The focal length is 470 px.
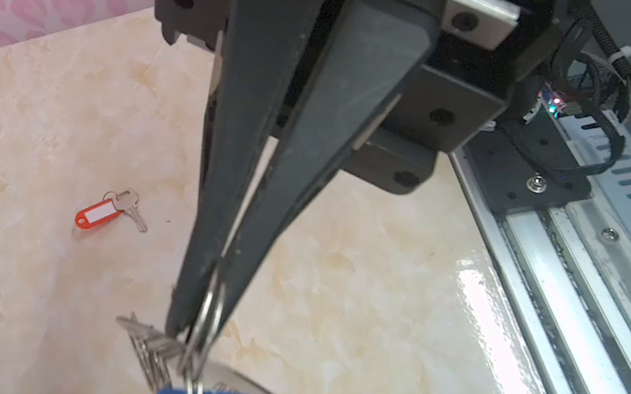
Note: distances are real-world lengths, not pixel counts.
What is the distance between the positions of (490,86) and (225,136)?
73mm

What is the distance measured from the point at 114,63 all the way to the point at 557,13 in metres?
0.534

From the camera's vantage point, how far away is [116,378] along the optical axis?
14.66 inches

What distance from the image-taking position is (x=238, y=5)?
0.337 ft

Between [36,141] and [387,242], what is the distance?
0.397 metres

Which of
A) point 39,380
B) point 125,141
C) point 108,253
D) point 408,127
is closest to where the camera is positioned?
point 408,127

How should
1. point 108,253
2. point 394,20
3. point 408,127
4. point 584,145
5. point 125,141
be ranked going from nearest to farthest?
point 394,20 → point 408,127 → point 108,253 → point 584,145 → point 125,141

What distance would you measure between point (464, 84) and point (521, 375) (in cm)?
29.4

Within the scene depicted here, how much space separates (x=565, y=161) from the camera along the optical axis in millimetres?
442

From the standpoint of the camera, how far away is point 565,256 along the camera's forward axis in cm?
42.2

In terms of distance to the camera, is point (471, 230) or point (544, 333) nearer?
point (544, 333)

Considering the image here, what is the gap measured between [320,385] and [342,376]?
0.017 m

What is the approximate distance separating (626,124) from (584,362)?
19.5cm

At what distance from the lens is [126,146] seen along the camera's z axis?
0.485 meters

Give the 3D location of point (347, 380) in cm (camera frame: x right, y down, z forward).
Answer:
(1.7, 12.3, 37.4)

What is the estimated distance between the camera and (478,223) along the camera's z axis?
432 mm

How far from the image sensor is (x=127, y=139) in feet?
1.602

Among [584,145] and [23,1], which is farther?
[23,1]

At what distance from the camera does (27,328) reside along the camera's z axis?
39.2 centimetres

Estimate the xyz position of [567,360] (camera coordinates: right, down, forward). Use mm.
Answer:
(159, 100, 384)

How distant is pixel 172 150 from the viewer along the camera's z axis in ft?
1.570

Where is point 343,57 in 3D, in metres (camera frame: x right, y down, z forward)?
(0.005, -0.029, 0.106)

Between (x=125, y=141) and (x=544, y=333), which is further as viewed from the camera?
(x=125, y=141)
